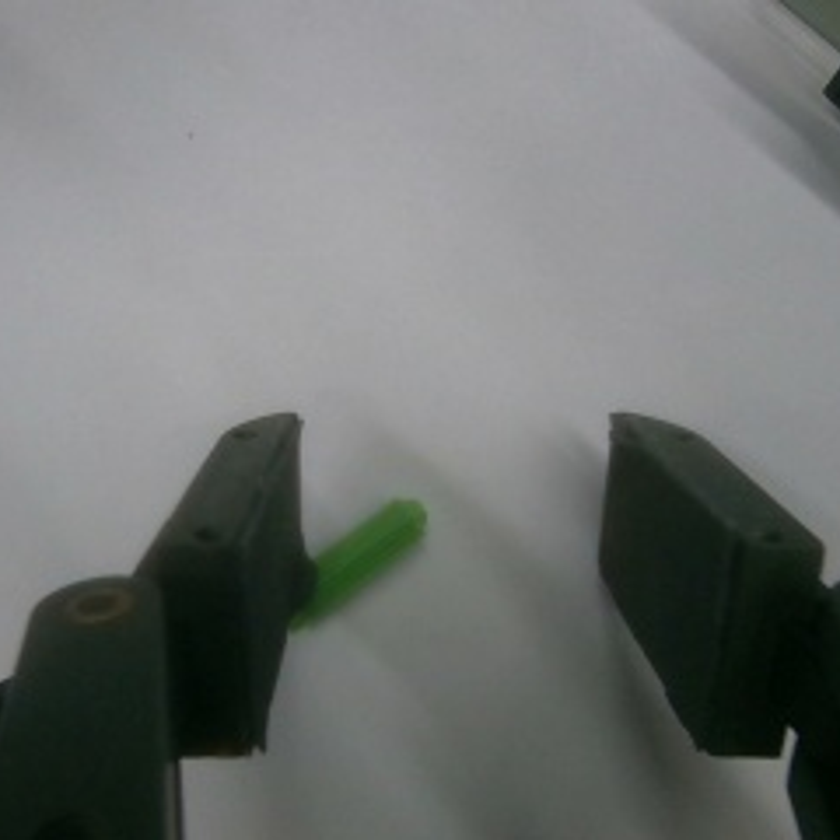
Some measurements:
Along the camera's viewing axis, the small green plastic peg is 11 centimeters out.
The span of the small green plastic peg along its longest direction is 2 centimeters.
